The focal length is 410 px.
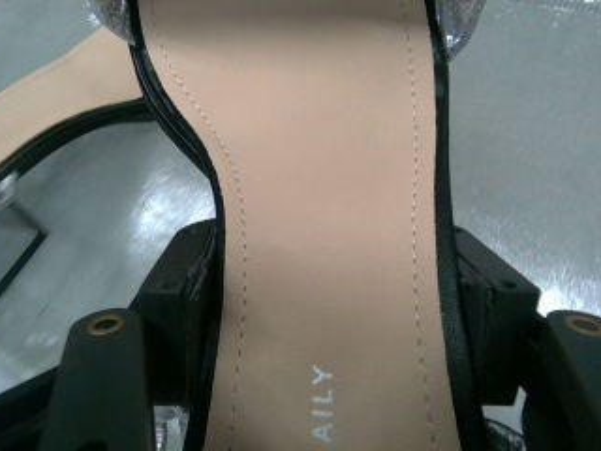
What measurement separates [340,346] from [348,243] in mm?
18

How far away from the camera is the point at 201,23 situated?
0.285 ft

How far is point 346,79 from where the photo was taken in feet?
0.276

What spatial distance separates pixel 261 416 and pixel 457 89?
360 millimetres

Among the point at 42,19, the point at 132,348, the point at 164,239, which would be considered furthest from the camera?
the point at 42,19

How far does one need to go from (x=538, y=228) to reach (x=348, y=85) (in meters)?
0.293

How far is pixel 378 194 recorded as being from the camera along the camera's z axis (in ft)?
0.257

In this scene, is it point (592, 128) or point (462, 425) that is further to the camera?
point (592, 128)

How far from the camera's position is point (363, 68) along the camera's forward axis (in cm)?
8.5

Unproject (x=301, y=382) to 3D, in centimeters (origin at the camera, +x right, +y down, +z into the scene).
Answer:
(0.0, 2.7, 6.9)

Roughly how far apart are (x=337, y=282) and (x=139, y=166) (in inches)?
15.58

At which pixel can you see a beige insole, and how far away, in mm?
[327, 188], 79 mm

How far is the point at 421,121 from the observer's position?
82 mm

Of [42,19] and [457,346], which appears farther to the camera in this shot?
[42,19]

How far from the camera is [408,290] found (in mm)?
73

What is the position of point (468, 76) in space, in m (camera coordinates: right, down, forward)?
(0.147, -0.131, 0.363)

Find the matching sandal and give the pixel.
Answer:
[8,113]

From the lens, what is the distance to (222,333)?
7.2cm

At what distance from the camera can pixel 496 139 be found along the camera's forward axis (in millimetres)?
344
